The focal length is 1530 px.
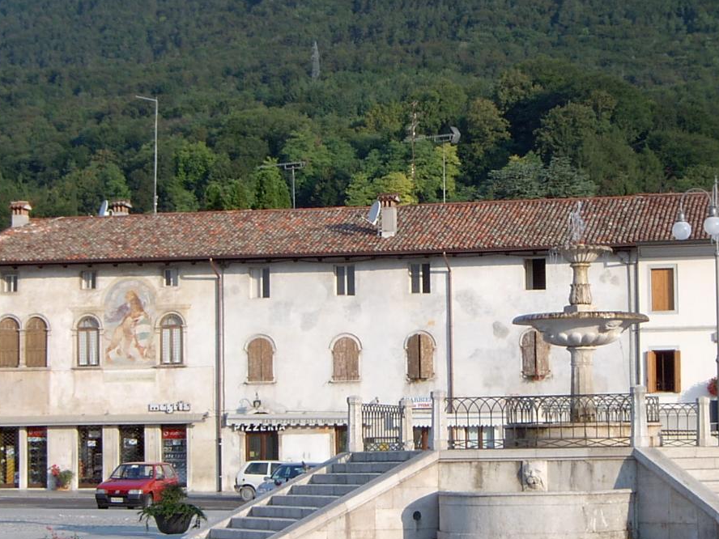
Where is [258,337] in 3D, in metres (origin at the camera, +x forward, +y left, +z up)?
(54.00, 3.53, -2.38)

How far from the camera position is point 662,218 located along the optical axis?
5181cm

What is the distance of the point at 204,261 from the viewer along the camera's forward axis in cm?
5427

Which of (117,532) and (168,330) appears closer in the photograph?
(117,532)

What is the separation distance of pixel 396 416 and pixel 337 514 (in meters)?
4.87

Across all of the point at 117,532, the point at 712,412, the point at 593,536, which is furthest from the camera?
the point at 712,412

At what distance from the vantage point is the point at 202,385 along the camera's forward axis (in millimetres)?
54412

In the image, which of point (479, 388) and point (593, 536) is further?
point (479, 388)

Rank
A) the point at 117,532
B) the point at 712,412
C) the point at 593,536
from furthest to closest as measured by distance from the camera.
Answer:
the point at 712,412 → the point at 117,532 → the point at 593,536

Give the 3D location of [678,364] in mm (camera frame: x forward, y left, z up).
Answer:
(50647, -10613, -3170)

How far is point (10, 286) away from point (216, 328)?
26.2 ft

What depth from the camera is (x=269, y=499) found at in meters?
27.4

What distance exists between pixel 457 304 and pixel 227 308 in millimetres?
8227

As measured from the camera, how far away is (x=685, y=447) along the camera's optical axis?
25.6 meters

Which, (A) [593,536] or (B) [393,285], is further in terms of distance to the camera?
(B) [393,285]

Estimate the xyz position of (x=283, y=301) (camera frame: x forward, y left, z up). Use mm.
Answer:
(53847, 2646, -1122)

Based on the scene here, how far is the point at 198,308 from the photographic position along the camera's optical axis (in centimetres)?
5460

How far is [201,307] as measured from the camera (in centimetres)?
5457

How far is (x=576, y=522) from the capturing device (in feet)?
78.8

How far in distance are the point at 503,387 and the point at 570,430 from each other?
25252 mm

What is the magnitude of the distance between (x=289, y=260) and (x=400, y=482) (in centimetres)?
2863

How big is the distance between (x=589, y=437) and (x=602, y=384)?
25.3m

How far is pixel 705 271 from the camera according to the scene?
50236mm
